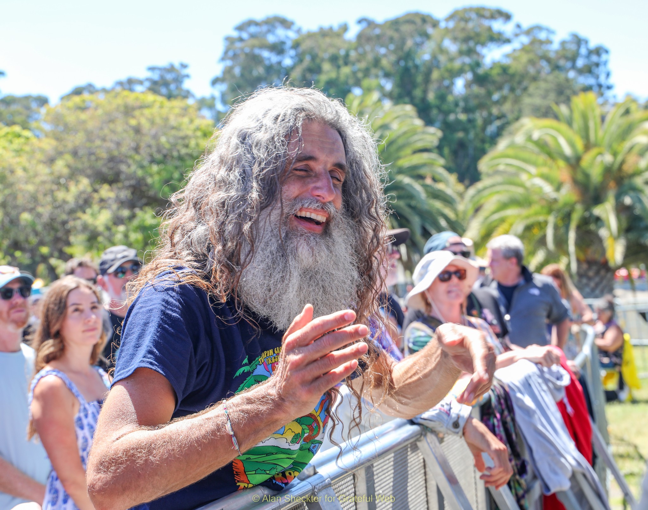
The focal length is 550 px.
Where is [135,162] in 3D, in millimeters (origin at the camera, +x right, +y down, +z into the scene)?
(-7723, -3793, 22406)

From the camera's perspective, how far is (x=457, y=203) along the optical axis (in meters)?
22.0

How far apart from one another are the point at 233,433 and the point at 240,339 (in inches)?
14.4

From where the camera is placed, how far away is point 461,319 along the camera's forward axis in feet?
11.3

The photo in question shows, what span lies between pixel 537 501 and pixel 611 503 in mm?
2560

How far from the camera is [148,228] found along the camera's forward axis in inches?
815

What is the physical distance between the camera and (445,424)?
2.19m

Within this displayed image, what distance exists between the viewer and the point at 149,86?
5859 cm

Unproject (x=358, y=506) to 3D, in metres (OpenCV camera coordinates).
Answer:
(0.11, 0.83, 1.80)

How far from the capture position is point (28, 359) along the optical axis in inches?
125

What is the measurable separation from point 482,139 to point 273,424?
5188 cm

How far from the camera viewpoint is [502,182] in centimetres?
1602

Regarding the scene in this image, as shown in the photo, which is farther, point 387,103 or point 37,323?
point 387,103

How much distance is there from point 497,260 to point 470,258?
354mm

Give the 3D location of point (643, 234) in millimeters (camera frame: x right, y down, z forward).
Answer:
(8042, -509, 13727)

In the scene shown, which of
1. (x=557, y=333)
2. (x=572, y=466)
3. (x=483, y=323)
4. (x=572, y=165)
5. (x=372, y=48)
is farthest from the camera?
(x=372, y=48)

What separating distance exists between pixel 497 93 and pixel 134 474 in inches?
2273

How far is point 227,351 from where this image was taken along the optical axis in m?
1.47

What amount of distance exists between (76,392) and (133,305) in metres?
1.62

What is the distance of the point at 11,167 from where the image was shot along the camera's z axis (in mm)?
20938

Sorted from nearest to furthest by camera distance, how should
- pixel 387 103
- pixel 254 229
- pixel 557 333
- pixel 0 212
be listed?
pixel 254 229
pixel 557 333
pixel 0 212
pixel 387 103

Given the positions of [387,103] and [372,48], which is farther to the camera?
[372,48]

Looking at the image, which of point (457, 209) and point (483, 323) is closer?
point (483, 323)
